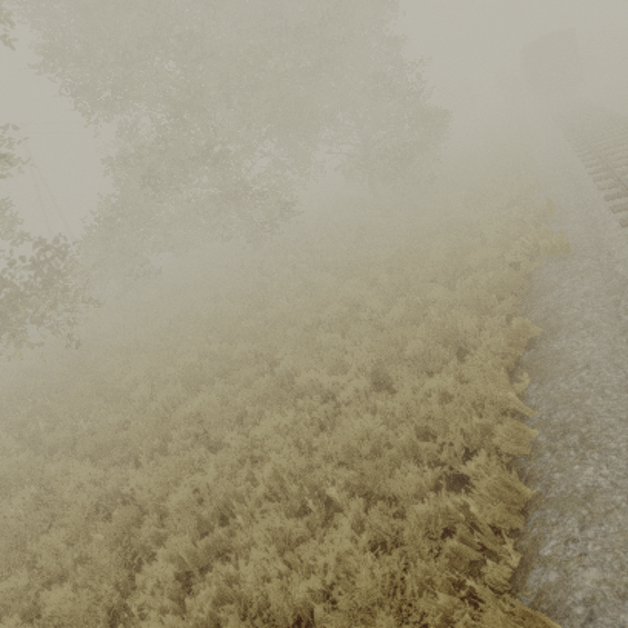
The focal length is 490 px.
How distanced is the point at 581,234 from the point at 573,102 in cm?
2961

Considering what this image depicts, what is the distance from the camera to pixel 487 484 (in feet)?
15.0

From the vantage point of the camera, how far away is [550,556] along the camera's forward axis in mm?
3820

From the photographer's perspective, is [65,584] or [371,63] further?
[371,63]

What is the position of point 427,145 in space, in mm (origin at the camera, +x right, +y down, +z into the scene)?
(4792, -7127, 19947)

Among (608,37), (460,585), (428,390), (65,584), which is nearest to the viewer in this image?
(460,585)

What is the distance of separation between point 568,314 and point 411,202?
42.5ft

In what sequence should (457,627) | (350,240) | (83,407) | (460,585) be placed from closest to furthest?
(457,627), (460,585), (83,407), (350,240)

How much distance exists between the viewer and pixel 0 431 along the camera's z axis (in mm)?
10404

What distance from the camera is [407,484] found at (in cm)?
537

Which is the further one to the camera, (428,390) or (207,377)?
(207,377)

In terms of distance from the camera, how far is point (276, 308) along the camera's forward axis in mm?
11700

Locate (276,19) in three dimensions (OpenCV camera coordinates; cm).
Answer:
(-142, -1143, 1832)

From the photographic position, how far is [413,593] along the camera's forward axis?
14.1 feet

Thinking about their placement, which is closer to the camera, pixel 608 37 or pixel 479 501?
pixel 479 501

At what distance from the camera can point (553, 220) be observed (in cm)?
1084

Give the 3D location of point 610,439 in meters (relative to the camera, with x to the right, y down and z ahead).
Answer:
(2.75, 1.14, 4.49)

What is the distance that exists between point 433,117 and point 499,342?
15.3 m

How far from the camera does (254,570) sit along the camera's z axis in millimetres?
5009

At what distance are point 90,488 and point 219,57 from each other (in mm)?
14835

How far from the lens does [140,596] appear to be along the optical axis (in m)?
5.20
